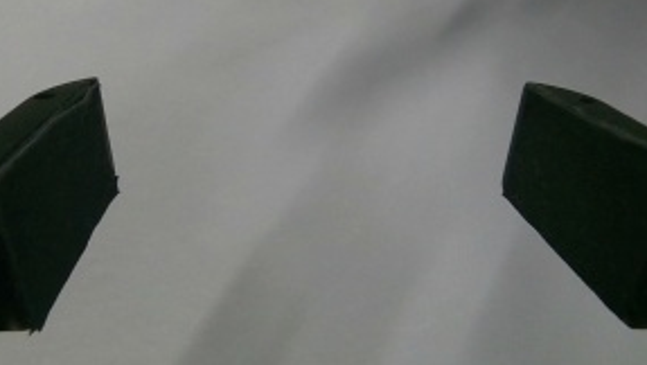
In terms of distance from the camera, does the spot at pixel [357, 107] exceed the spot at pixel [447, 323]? yes
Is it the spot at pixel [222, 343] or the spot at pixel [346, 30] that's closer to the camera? the spot at pixel [222, 343]
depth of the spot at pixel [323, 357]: 14.4 centimeters
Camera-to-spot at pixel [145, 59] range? 18.9 centimeters
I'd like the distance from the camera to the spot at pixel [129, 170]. 16.8 centimeters
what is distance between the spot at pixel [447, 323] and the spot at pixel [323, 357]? 3.8 centimeters
